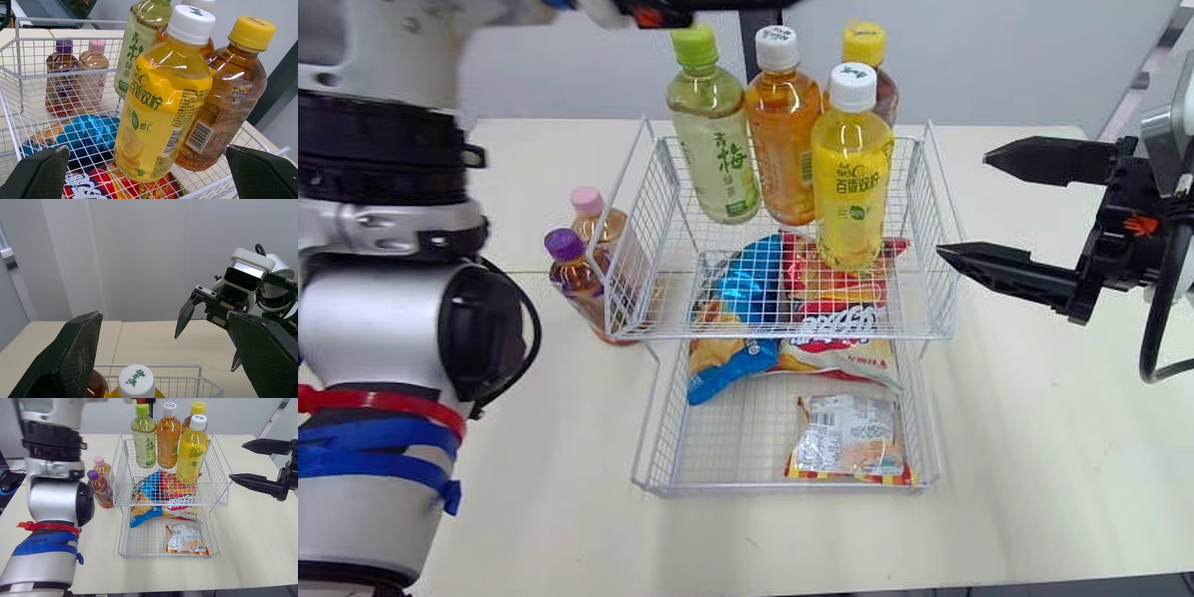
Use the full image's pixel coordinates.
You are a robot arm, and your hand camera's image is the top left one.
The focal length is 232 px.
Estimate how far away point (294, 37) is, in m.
0.667
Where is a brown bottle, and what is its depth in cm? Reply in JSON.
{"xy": [230, 100], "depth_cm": 21.1}
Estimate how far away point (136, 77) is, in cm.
16.7
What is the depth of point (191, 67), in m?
0.162
